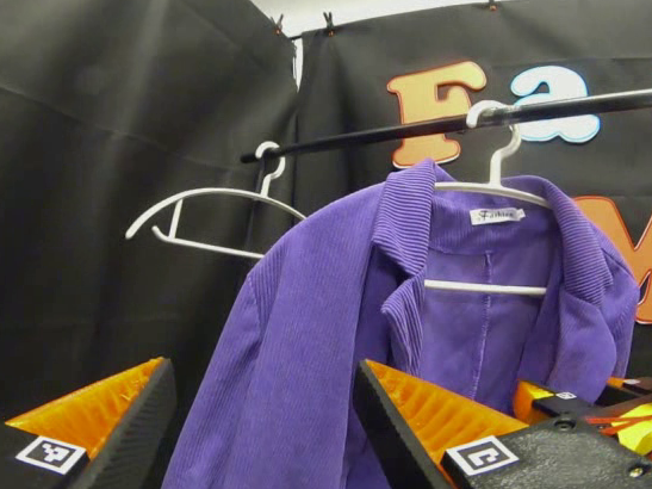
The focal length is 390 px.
Relative to the camera, is point x=444, y=342 nearer than point x=488, y=99? Yes or no?

yes

From point x=315, y=419, how far is point x=444, y=342?

approximately 5.6 inches

Work out how far point x=315, y=419 is from the camera's viewpoint.

approximately 11.2 inches

Tell me how far into the scene point x=335, y=378 sits, measured from the camera.

approximately 11.5 inches

Measure how much further back point x=267, y=212 is relative to point x=262, y=384.

approximately 27.7 inches

i need the depth for point x=485, y=112

approximately 12.9 inches

